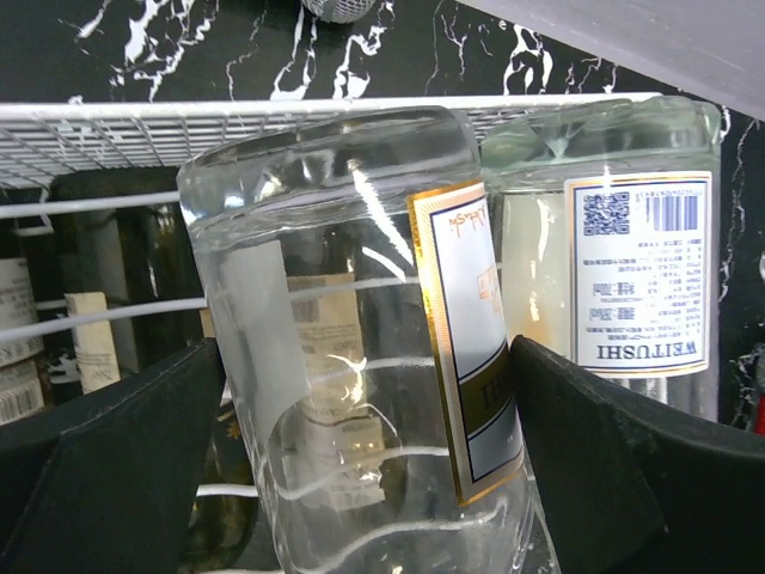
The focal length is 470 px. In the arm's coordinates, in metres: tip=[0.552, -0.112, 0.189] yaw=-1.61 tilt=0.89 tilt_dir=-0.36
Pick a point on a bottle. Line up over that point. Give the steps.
Bottle: at (336, 200)
Where the gripper would land: (367, 348)
Gap right in the image: about -0.022 m
Gap up in the image: about 0.040 m
Image right, in the arm's axes = (cos(yaw), sin(yaw)) = (cos(-1.61), sin(-1.61)) = (-0.039, -0.999)
Image up, in the arm's axes = (-sin(yaw), cos(yaw)) = (0.999, -0.039)
Move = gap right * image right + gap up * image up = -0.022 * (-0.039, -0.999) + 0.040 * (0.999, -0.039) = (0.041, 0.020) m
Target = tip + move = (0.552, -0.112) + (0.041, 0.020) = (0.593, -0.092) m
Length of the move = sqrt(0.041^2 + 0.020^2) = 0.046 m
Lined up to begin with (within 0.02 m)? 0.046 >= 0.02, so no
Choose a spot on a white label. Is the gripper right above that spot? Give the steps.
White label: at (641, 266)
Where the gripper would land: (367, 348)
Gap right in the image: about 0.084 m
Gap up in the image: about 0.026 m
Image right, in the arm's axes = (cos(yaw), sin(yaw)) = (cos(-1.61), sin(-1.61)) = (-0.039, -0.999)
Image up, in the arm's axes = (-sin(yaw), cos(yaw)) = (0.999, -0.039)
Move = gap right * image right + gap up * image up = 0.084 * (-0.039, -0.999) + 0.026 * (0.999, -0.039) = (0.023, -0.085) m
Target = tip + move = (0.552, -0.112) + (0.023, -0.085) = (0.575, -0.197) m
Length of the move = sqrt(0.023^2 + (-0.085)^2) = 0.088 m
Lined up (within 0.02 m)? 0.088 >= 0.02, so no
